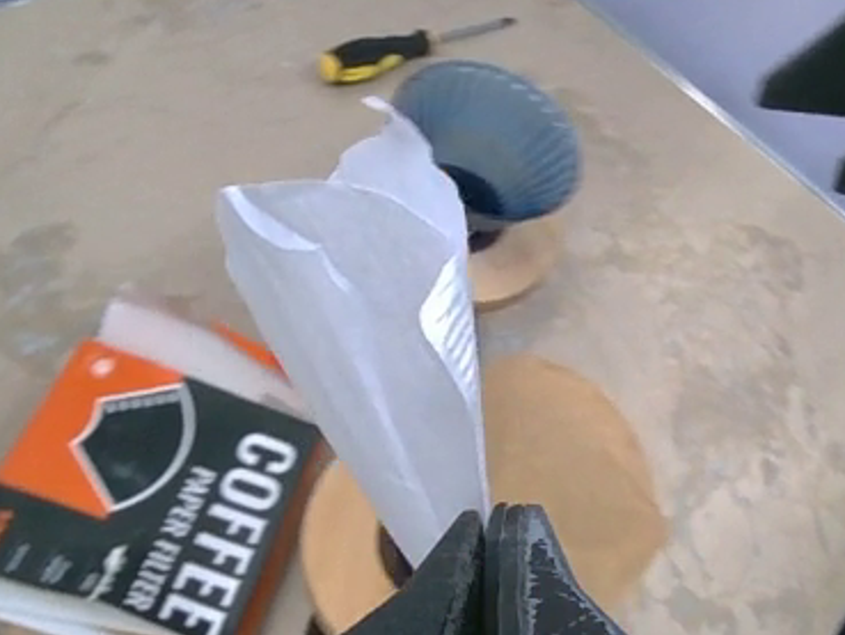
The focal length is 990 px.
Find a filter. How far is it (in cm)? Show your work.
Location: (488, 120)
Endpoints: (452, 60), (541, 215)
Span in the image = sqrt((541 - 452)^2 + (215 - 60)^2) = 179 px
Actual span ≈ 8.9 cm
Distance = focal length * actual span / span in the image = 990 * 8.9 / 179 = 49.2 cm
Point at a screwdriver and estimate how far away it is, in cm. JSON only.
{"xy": [360, 58], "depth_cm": 73.1}
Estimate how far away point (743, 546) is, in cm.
64.0
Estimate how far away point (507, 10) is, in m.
0.862
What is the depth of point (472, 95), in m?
0.496
